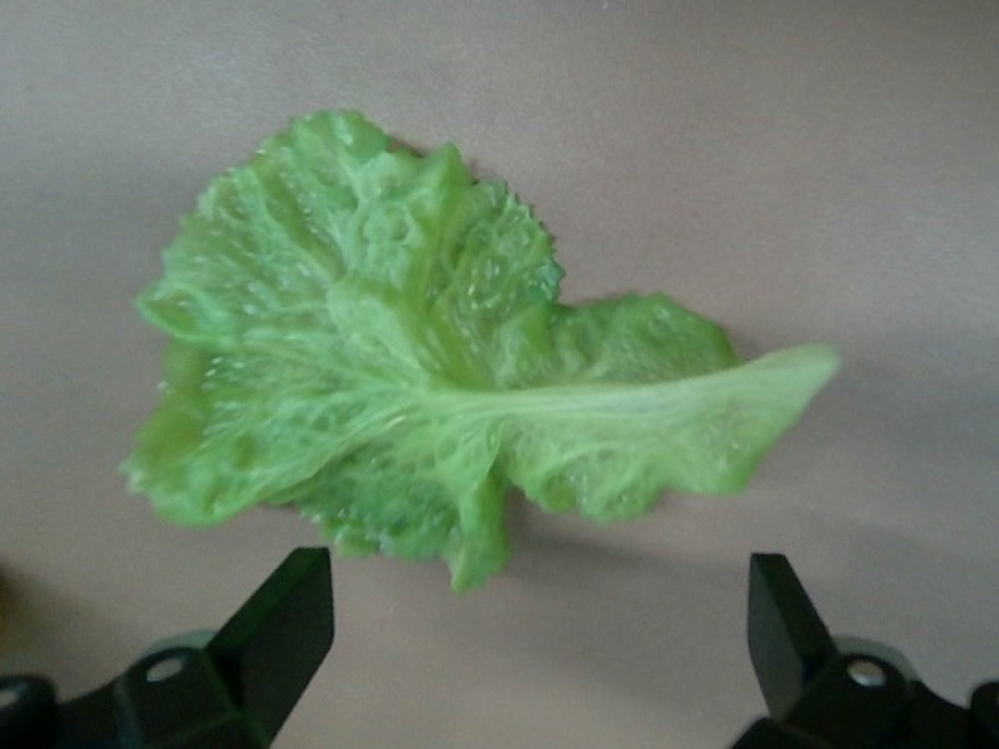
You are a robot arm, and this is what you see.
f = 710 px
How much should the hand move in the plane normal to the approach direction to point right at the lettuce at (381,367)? Left 41 mm and up 44 mm.
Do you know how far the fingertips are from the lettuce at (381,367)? 63 mm.
